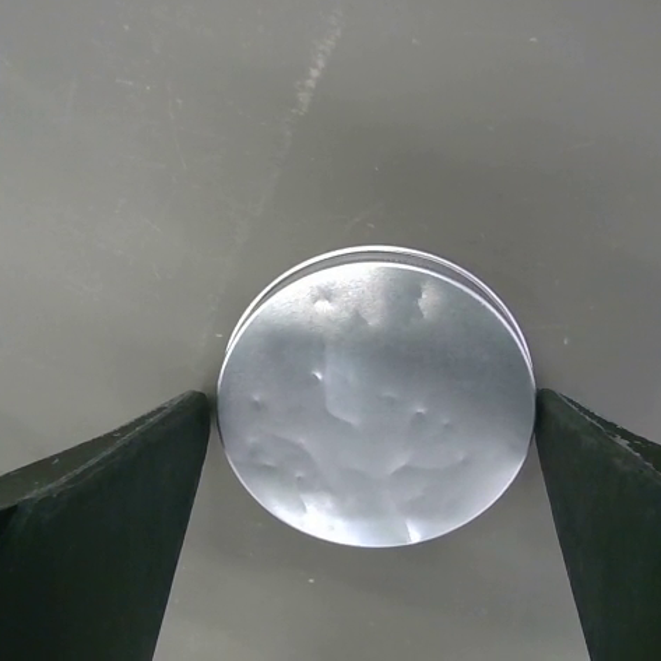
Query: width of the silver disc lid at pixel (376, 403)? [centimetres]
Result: Approximately 8.1 cm.
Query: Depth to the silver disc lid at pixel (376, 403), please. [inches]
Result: Estimated at 5.5 in.
